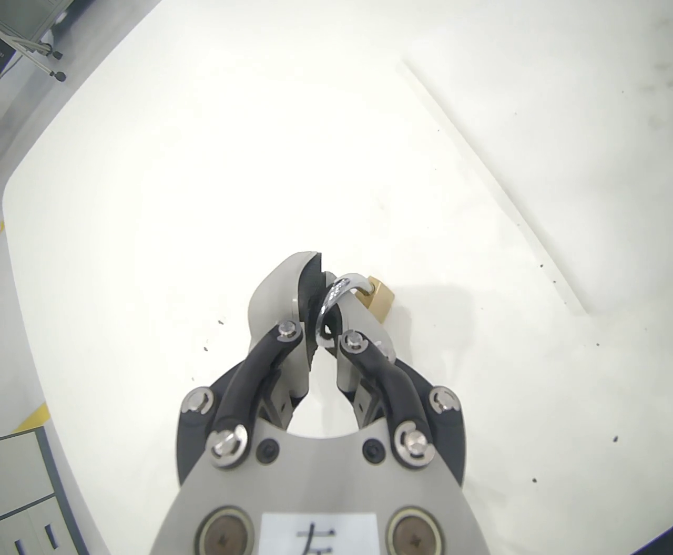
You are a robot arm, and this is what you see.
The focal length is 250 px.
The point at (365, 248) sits 15.9 cm from the camera.
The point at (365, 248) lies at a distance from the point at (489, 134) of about 10.0 cm.
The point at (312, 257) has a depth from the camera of 9.4 cm.
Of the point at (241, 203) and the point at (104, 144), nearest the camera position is the point at (241, 203).
